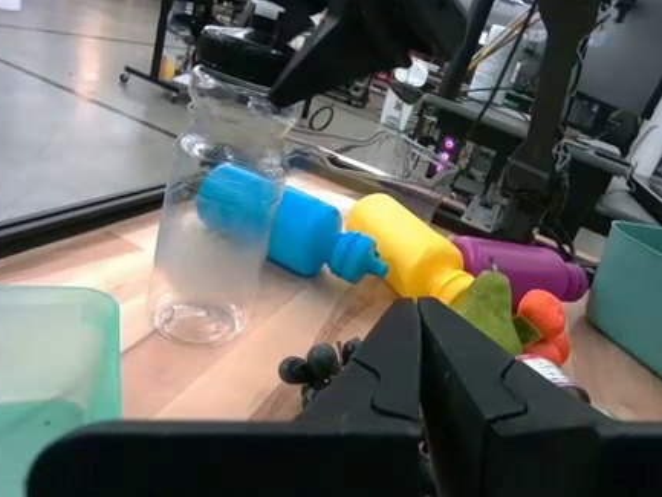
Relative to the gripper's fingertips, which is farther away, the black lid at column 237, row 51 or the yellow bottle at column 421, row 256? yellow bottle
What lateral direction in this image must the blue bottle at column 312, row 245 travel to become aligned with the gripper? right
If someone slid the blue bottle at column 312, row 245 over to the black lid at column 237, row 51, would it travel up or down in the frame? up
would the black lid at column 237, row 51 travel farther from the camera or closer to it on its way to the blue bottle at column 312, row 245? farther
